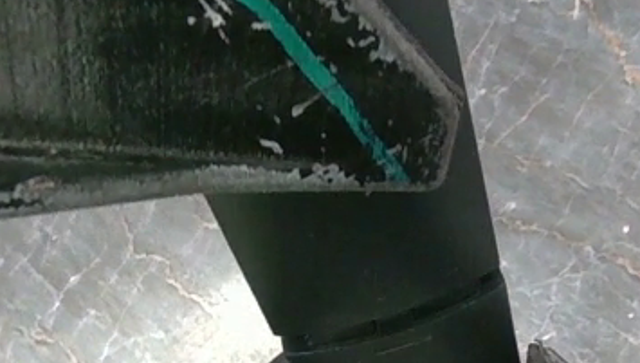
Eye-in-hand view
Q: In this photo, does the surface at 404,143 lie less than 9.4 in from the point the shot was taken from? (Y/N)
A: Y.
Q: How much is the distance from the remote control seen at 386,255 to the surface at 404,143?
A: 1.1 in.
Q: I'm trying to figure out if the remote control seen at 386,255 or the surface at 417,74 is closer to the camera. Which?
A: The surface at 417,74.
